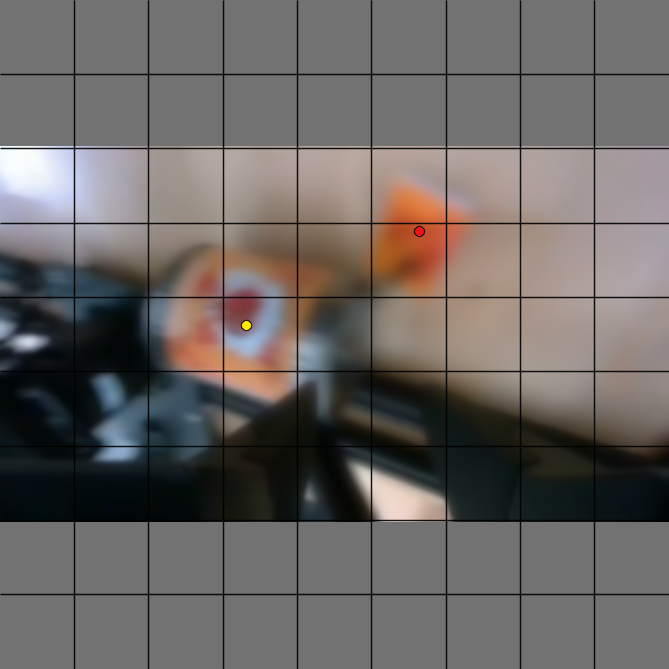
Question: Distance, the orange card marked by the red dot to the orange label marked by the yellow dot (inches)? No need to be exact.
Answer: Looks like 4in.

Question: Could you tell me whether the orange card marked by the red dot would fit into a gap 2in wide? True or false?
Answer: True.

